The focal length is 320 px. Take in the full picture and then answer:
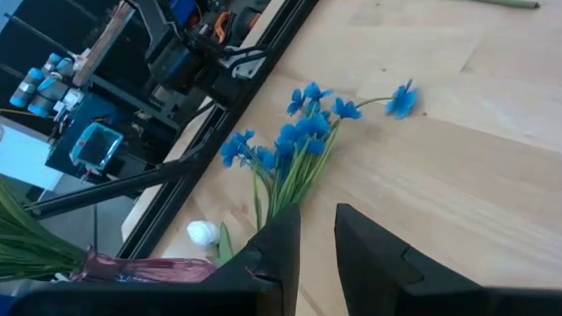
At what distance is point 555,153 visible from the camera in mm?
201

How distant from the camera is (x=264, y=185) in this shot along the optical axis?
394 mm

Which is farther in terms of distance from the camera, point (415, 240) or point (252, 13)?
point (252, 13)

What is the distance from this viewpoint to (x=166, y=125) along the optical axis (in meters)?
2.552

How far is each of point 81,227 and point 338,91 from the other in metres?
3.812

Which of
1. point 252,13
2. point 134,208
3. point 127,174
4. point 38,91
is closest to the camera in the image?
point 134,208

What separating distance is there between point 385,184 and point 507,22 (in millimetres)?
171

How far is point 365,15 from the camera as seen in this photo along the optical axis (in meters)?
0.410

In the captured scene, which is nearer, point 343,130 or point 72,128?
point 343,130

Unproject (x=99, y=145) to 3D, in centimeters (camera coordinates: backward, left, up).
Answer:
(-220.3, 123.3, 8.8)

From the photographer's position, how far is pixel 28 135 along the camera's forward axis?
3.785 meters

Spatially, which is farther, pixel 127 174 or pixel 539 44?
pixel 127 174

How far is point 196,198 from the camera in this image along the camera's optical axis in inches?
19.78

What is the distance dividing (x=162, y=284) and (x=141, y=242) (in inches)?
21.69

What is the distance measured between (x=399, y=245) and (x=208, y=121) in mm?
503

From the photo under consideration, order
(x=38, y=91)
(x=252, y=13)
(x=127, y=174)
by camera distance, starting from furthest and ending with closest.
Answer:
(x=127, y=174)
(x=38, y=91)
(x=252, y=13)

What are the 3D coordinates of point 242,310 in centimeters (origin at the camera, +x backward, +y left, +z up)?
(-3.5, 0.4, -1.6)

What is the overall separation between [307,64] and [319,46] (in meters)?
0.031

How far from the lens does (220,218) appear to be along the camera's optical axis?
0.430 m

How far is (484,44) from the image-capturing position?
270 mm

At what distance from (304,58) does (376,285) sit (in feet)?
1.422

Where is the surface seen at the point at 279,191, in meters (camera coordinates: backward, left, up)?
(-0.340, 0.001, -0.036)

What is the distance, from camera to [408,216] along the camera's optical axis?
0.820 ft
